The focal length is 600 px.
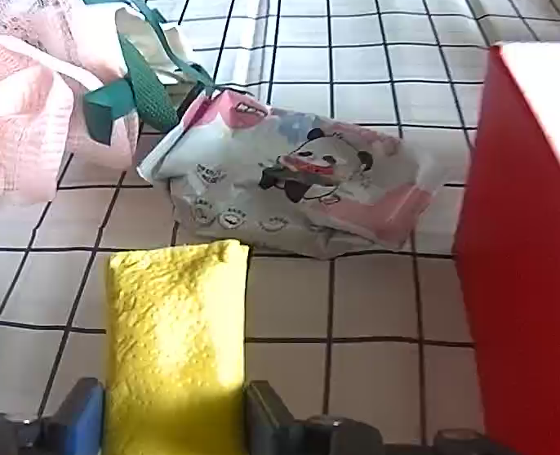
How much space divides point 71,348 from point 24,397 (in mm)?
30

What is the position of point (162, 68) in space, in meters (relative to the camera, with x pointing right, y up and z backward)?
(-0.062, 0.088, -0.322)

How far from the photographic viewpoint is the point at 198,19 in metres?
0.450

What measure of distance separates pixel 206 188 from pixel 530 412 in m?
0.181

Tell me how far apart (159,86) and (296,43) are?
15.0 cm

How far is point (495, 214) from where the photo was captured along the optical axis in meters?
0.215

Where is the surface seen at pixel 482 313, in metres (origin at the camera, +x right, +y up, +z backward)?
(0.081, -0.033, -0.231)

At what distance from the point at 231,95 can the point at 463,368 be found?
0.191m

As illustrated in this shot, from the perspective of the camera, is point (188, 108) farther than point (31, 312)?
Yes

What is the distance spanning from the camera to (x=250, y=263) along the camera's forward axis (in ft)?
0.910

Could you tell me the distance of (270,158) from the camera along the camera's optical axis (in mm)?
307

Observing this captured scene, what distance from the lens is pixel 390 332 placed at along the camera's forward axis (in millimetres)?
248

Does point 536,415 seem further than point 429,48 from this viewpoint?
No

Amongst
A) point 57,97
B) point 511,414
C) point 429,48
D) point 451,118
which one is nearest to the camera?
point 511,414

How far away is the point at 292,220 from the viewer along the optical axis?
280 millimetres

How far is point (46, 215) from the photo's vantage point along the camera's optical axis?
308mm

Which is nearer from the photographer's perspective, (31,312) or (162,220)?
(31,312)

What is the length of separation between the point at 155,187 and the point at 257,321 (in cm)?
8.6

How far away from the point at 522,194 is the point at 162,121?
0.185 metres

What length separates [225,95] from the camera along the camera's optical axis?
330mm

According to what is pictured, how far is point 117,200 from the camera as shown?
1.028 ft

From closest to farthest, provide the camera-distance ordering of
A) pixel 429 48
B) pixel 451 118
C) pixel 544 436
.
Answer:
pixel 544 436, pixel 451 118, pixel 429 48

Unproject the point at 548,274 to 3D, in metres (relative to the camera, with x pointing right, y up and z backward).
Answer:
(0.079, -0.013, -0.165)
